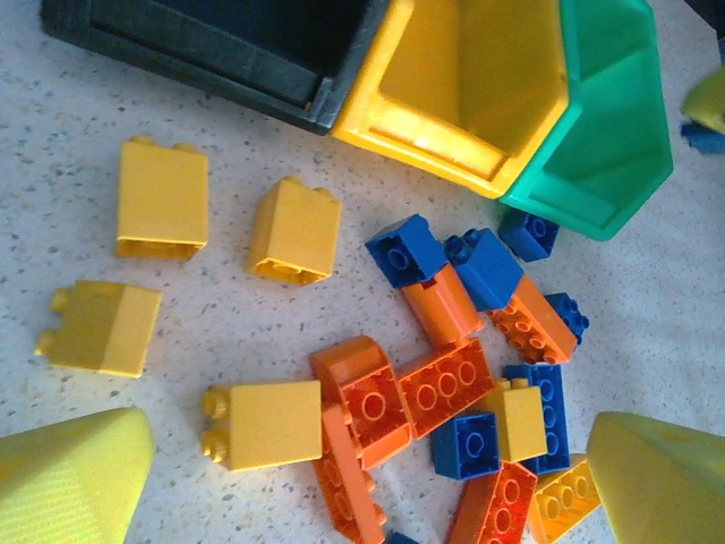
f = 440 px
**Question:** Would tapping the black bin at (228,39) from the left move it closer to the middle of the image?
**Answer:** Yes

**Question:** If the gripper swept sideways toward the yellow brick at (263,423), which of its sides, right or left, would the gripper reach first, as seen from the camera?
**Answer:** Right

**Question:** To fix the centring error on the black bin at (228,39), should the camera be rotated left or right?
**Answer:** Left

